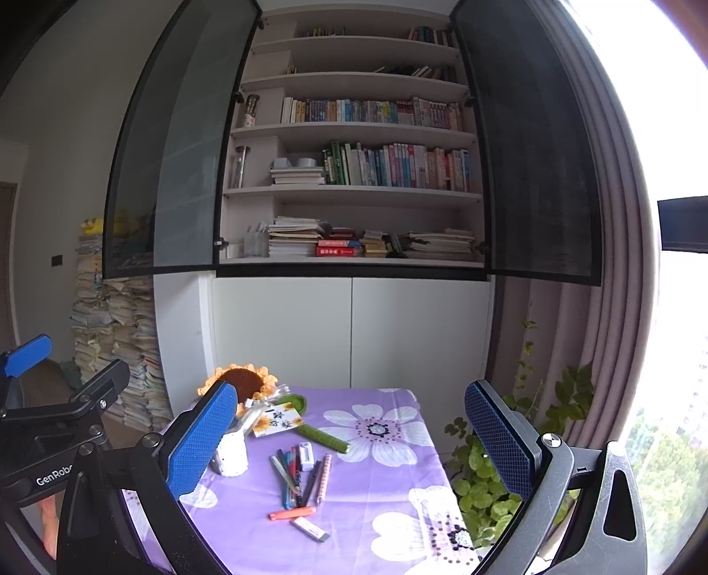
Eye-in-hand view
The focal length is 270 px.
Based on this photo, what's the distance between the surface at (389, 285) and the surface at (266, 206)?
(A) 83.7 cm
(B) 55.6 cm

(B) 55.6 cm

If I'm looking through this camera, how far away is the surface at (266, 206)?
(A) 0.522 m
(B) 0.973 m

(B) 0.973 m

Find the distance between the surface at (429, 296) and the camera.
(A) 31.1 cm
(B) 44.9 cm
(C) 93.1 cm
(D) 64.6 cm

(C) 93.1 cm

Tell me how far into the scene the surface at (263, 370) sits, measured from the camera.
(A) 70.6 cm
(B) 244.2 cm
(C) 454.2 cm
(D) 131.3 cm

(A) 70.6 cm

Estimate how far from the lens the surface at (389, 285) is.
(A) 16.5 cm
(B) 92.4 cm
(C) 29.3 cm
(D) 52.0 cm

(B) 92.4 cm

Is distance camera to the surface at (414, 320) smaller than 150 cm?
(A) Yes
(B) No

(A) Yes

